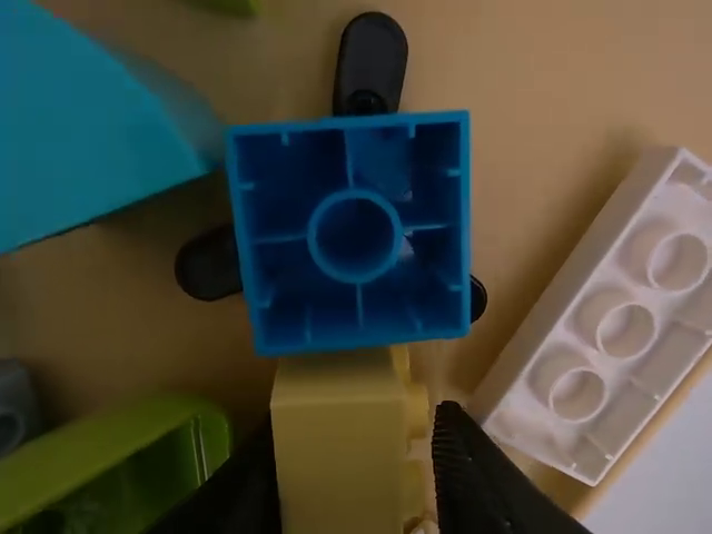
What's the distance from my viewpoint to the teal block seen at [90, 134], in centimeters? 4.9 cm.
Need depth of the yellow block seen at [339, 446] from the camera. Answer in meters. 0.065 m.
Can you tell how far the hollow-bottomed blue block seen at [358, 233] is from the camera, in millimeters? 68 mm.
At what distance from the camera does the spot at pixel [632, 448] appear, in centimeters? 9.7 cm.
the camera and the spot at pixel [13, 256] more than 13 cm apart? Nope.
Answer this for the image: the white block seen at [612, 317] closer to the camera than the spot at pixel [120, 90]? Nope.
